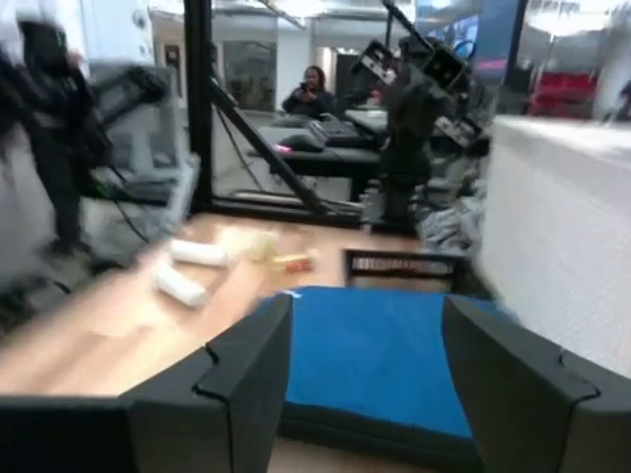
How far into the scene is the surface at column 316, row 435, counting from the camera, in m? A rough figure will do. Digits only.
0.28

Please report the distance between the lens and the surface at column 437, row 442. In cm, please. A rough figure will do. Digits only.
26

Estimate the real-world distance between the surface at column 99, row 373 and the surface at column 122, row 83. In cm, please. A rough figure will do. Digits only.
99

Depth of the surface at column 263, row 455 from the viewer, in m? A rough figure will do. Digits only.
0.08

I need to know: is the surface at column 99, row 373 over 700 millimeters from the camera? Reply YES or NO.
NO

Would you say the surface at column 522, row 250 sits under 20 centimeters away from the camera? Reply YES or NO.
NO

